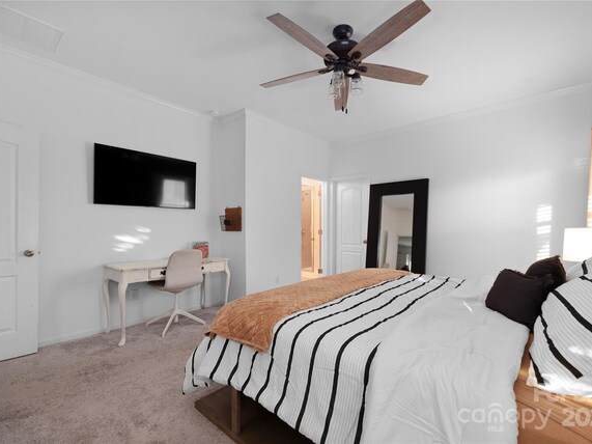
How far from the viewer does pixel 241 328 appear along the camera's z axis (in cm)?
155

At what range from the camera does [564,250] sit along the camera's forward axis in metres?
2.48

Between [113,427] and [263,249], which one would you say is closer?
[113,427]

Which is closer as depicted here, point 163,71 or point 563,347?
point 563,347

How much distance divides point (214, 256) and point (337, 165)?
2598 millimetres

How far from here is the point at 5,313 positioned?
101 inches

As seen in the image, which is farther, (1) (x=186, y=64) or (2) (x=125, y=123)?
(2) (x=125, y=123)

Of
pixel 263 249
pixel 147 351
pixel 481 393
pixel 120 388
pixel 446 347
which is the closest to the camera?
pixel 481 393

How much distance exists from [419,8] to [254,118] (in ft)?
8.86

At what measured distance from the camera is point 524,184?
10.9ft

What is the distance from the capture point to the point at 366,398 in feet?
3.48

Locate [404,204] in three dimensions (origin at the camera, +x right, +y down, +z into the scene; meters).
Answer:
(1.61, -0.25, 4.27)

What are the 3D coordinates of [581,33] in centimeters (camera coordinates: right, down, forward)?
(220, -145, 217)

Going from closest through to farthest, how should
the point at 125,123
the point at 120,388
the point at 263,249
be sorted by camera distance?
the point at 120,388 → the point at 125,123 → the point at 263,249

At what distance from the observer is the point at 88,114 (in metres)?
3.13

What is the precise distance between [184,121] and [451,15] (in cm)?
316

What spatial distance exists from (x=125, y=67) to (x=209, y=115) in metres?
1.26

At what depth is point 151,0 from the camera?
2.01 metres

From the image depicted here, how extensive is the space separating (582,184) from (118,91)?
5.05 m

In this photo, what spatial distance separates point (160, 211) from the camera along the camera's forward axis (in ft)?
12.0

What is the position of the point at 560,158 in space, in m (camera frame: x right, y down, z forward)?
(2.91, -0.70, 3.09)

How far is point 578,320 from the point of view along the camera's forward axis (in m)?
0.99

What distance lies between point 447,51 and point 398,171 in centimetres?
210
